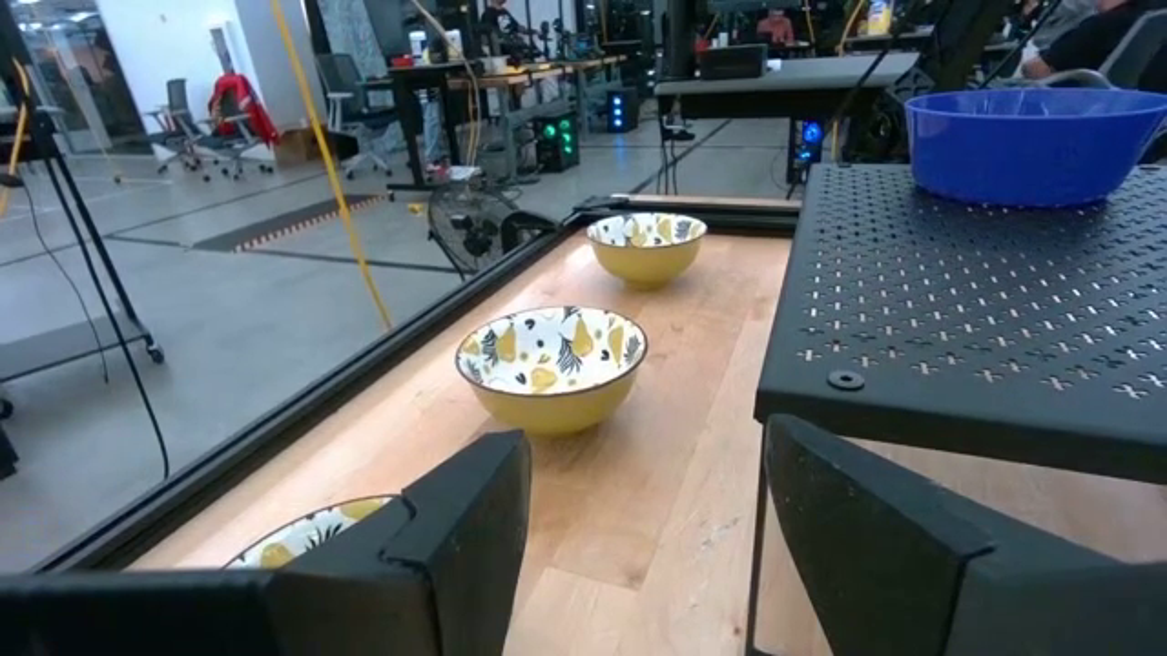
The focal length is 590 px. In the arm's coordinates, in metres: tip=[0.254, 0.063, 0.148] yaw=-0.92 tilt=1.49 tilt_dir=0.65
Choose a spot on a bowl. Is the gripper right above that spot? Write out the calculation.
Bowl: pixel (549, 361)
Going straight down, the gripper lands: below the image
Offset right in the image ≈ -0.046 m
Offset up in the image ≈ 0.296 m
Image right, in the arm's axes = (cos(yaw), sin(yaw)) = (cos(-0.92), sin(-0.92)) = (0.606, -0.796)
Image up, in the arm's axes = (-sin(yaw), cos(yaw)) = (0.796, 0.606)
Move = offset right * image right + offset up * image up = -0.046 * (0.606, -0.796) + 0.296 * (0.796, 0.606) = (0.208, 0.216) m
Goal = tip + move = (0.254, 0.063) + (0.208, 0.216) = (0.462, 0.279) m
Length of the move = sqrt(0.208^2 + 0.216^2) = 0.300 m
Lined up (within 0.02 m)? 0.300 >= 0.02, so no
